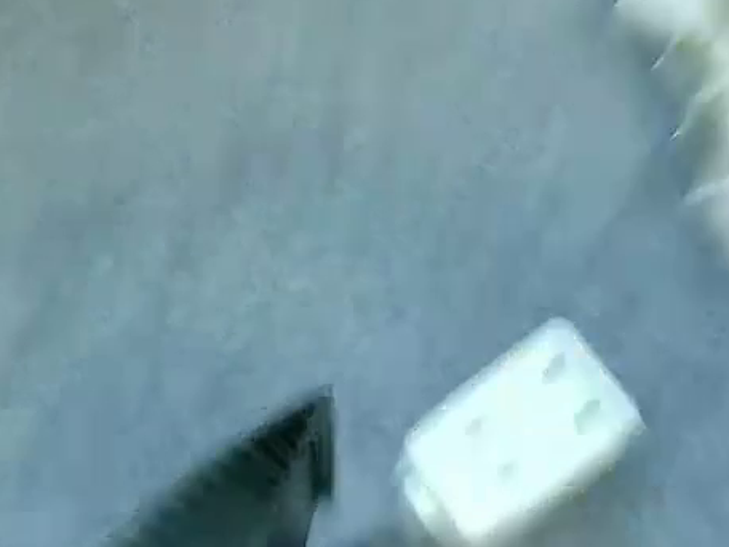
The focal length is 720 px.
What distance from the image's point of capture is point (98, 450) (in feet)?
0.731

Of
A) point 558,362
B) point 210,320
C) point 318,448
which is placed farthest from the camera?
point 210,320

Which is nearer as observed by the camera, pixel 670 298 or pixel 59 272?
pixel 670 298

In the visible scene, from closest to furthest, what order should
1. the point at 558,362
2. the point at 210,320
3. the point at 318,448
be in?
the point at 318,448 < the point at 558,362 < the point at 210,320

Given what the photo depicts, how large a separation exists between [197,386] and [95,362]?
38 mm

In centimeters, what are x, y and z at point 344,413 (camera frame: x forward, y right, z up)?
(20.1, -0.6, -3.9)

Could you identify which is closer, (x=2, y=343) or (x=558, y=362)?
(x=558, y=362)

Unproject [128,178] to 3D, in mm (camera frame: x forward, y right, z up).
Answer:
(243, -78, 31)

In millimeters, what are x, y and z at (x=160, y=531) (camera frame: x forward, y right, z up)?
(93, -27, -34)

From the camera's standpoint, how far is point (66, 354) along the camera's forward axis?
0.235 metres

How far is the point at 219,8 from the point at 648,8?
0.134m

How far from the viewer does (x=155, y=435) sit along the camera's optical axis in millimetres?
218

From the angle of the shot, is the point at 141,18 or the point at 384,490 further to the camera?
the point at 141,18

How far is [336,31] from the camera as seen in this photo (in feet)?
0.757

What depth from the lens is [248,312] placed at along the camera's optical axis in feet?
0.715

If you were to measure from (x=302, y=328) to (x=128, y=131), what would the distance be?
0.096 meters

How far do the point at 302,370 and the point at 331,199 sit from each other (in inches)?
2.04

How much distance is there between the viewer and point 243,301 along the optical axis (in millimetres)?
219

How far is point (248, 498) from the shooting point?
101 millimetres

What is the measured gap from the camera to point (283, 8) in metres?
0.239

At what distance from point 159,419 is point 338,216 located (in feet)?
0.270

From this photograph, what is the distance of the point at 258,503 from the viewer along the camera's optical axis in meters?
0.101

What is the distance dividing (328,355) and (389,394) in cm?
2.1
